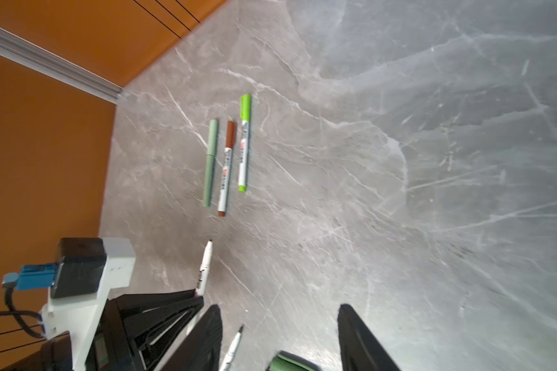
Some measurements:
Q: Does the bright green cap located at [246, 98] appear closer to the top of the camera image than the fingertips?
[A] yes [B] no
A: [A]
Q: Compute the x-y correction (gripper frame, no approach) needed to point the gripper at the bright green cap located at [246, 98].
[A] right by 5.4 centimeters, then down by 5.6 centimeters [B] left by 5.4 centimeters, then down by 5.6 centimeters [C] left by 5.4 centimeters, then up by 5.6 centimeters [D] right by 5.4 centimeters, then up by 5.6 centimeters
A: [C]
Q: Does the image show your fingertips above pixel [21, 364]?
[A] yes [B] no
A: [A]
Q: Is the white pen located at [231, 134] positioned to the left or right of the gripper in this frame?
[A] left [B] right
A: [A]
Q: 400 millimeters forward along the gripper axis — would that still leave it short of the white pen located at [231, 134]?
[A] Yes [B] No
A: [B]
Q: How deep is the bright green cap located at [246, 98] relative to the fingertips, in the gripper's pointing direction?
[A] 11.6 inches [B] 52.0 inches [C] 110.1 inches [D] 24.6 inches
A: [A]
